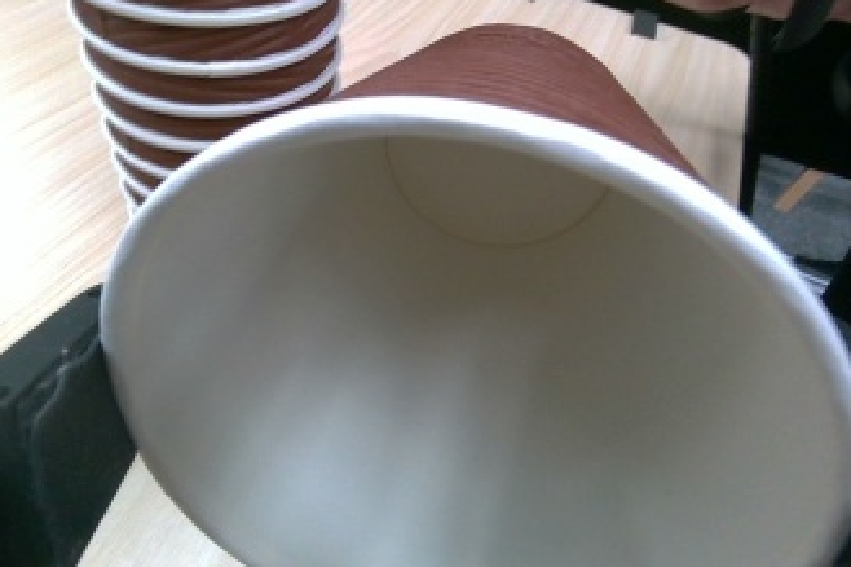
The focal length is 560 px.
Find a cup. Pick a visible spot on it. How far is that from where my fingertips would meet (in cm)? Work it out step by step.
Where the fingertips would meet: pixel (415, 293), depth ≈ 11.4 cm
Cup: pixel (492, 335), depth ≈ 12.0 cm
Ahead = object depth - fingertip depth = 12.0 - 11.4 = 0.6 cm
Right of the fingertips ≈ 1.7 cm
Down from the fingertips ≈ 0.9 cm
Straight-line distance = √(ahead² + right² + down²) = √(0.6² + 1.7² + 0.9²) = 2.0 cm
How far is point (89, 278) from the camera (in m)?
0.245
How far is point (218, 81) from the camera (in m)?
0.163
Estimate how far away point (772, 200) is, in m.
1.373
